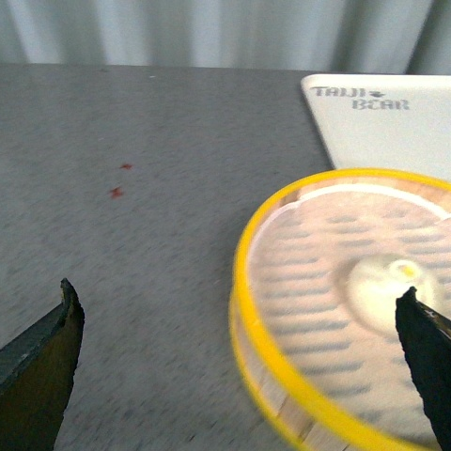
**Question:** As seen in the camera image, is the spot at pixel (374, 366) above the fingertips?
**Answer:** No.

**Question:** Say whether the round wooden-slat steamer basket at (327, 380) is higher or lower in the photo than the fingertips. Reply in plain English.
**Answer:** The round wooden-slat steamer basket at (327, 380) is lower in the photo.

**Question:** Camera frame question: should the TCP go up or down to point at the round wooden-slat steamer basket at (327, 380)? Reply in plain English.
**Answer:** I'd say down.

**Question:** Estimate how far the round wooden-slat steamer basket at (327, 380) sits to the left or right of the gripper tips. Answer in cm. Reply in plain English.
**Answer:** That's 6.4 cm to the right.

